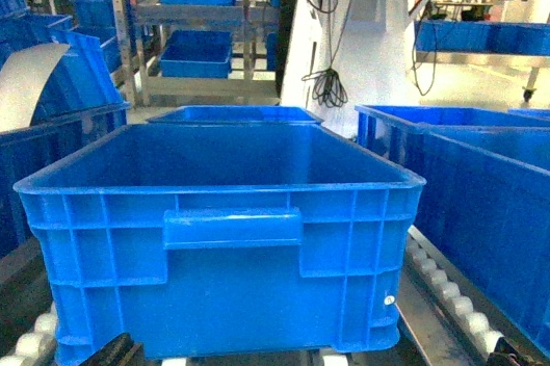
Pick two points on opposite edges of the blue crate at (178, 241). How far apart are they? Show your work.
Real size: about 28.7 cm
Edge pixels: (42, 250), (408, 227)
Size in pixels = sqrt((408 - 42)^2 + (250 - 227)^2) = 367 px
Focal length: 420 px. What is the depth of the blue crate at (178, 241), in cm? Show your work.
Depth = focal length * real size / size in pixels = 420 * 28.7 / 367 = 32.8 cm
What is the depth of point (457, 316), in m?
0.485
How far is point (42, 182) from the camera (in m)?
0.330
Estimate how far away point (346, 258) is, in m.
0.342
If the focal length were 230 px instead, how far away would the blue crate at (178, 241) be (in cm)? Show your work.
Depth = focal length * real size / size in pixels = 230 * 28.7 / 367 = 18.0 cm
